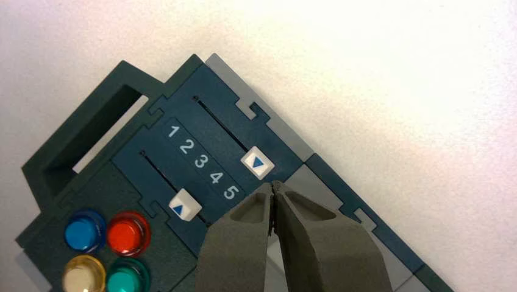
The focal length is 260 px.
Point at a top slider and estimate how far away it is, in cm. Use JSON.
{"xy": [256, 162], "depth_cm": 16.9}
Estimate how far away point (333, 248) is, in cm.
7.2
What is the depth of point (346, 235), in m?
0.078
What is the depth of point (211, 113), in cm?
18.2
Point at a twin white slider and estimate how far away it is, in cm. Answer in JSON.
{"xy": [184, 206], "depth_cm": 16.7}
